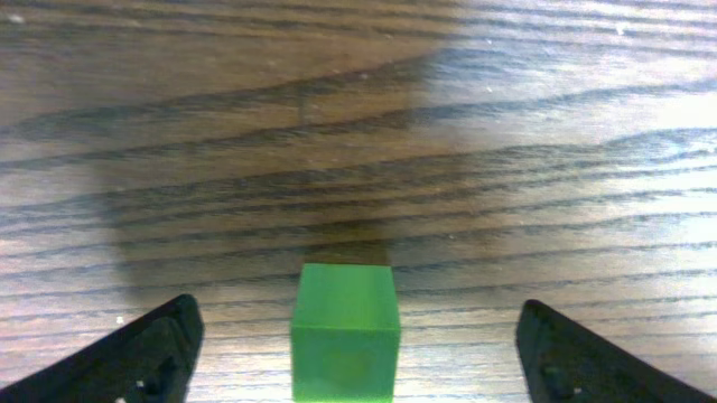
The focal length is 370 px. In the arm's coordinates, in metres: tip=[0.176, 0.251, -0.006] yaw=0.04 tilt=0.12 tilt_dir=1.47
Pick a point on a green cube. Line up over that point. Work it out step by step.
Green cube: pixel (344, 325)
Where the gripper would land: (357, 317)
Error right in the picture ≈ -0.003 m
Error up in the picture ≈ 0.008 m (measured in the arm's xy plane; from this camera angle, the point appears below the landing spot)
Picture right, in the arm's axes = (cos(yaw), sin(yaw)) = (cos(0.04), sin(0.04)) = (0.999, 0.040)
Picture up, in the arm's axes = (-sin(yaw), cos(yaw)) = (-0.040, 0.999)
Move = error right × picture right + error up × picture up = -0.003 × (0.999, 0.040) + 0.008 × (-0.040, 0.999) = (-0.003, 0.008) m
Target = tip + move = (0.176, 0.251) + (-0.003, 0.008) = (0.173, 0.259) m
Distance to move = √((-0.003)² + 0.008²) = 0.009 m
Lined up already (within 0.02 m)? 0.009 < 0.02, so yes
